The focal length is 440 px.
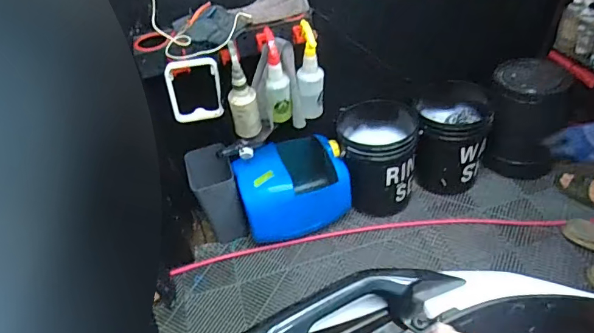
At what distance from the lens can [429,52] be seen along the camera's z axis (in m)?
1.707

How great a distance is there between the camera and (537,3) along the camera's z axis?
1649 millimetres

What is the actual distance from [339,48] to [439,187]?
65.7 centimetres

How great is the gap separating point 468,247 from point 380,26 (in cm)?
86.4

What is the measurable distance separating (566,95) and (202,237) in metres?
1.464

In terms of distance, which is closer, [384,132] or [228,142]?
[228,142]

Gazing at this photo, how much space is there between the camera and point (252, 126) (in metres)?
1.402

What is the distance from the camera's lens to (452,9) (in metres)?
1.657

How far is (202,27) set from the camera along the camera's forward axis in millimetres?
1295

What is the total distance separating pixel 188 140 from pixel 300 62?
0.458 metres

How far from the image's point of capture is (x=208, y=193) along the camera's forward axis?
156.2 cm

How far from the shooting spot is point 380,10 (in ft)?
5.271

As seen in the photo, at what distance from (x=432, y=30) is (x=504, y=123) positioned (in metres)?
0.462

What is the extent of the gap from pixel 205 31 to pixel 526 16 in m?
1.198

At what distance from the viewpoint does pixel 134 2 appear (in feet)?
4.058

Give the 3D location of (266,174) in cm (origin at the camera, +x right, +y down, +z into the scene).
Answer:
(-10.2, 2.8, 150.4)

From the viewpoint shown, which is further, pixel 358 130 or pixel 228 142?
pixel 358 130

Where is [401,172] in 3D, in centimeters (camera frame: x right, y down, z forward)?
(37.8, 2.3, 161.4)

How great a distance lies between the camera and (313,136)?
5.521 ft

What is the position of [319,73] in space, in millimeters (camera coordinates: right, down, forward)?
(70, -285, 1356)
